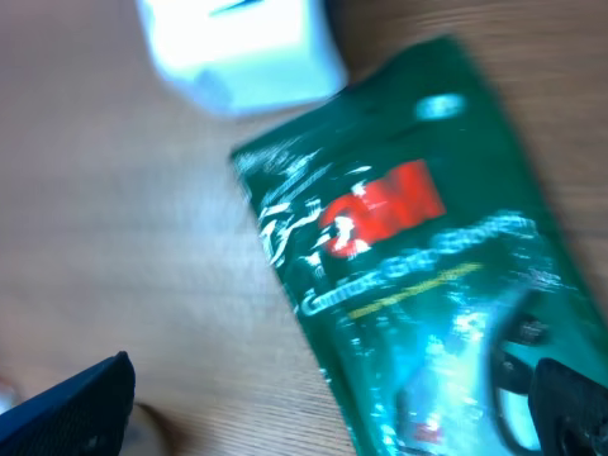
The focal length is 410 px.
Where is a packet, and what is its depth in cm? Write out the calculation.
Location: (438, 291)
Opposite edges: (307, 337), (551, 216)
Size in pixels = sqrt((551 - 307)**2 + (337 - 216)**2) = 272 px
Physical size ~ 13.0 cm
Depth = focal length * physical size / size in pixels = 410 * 13.0 / 272 = 19.6 cm
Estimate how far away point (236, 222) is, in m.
0.253
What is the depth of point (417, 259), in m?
0.193
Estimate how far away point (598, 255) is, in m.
0.181
